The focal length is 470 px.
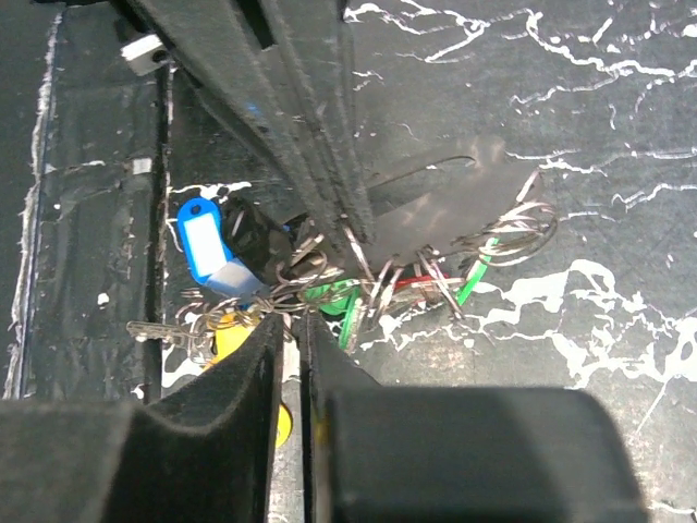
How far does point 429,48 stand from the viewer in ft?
0.860

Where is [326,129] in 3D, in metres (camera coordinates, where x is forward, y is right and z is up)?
(0.117, -0.006, 0.033)

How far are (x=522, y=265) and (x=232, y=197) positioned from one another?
14.4 cm

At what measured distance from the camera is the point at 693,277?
0.227 metres

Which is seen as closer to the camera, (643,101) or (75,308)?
(75,308)

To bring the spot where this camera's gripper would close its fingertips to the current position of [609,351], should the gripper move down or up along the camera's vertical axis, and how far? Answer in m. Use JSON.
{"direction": "down", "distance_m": 0.021}

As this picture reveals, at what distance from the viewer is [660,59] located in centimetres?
25.7

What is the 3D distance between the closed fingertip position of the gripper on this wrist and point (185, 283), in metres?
0.105

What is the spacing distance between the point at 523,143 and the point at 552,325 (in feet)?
0.303

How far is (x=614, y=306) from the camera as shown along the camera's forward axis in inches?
8.83

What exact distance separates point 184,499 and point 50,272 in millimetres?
227

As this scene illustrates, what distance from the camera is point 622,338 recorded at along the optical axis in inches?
8.68

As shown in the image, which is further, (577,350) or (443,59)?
(443,59)

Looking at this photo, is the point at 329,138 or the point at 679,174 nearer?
the point at 329,138

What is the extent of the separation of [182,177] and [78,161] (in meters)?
0.062

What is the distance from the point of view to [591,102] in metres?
0.252

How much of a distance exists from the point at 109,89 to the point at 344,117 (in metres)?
0.209

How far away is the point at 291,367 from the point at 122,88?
18.7 cm

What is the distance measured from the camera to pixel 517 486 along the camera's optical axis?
3.1 centimetres

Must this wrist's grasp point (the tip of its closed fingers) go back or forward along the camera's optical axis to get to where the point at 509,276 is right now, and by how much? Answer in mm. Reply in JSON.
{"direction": "forward", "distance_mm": 81}

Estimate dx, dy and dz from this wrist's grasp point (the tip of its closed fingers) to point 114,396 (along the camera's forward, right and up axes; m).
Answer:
(0.071, -0.094, -0.046)

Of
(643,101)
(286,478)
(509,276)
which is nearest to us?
(286,478)

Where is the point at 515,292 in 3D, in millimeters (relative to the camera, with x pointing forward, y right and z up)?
(227, 78, -15)

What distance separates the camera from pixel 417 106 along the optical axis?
25.3 centimetres

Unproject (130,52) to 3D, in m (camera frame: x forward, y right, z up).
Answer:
(0.149, -0.071, 0.068)

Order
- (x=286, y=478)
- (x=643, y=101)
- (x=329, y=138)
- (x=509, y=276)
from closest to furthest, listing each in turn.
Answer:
1. (x=329, y=138)
2. (x=286, y=478)
3. (x=509, y=276)
4. (x=643, y=101)

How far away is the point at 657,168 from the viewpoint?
0.242 m
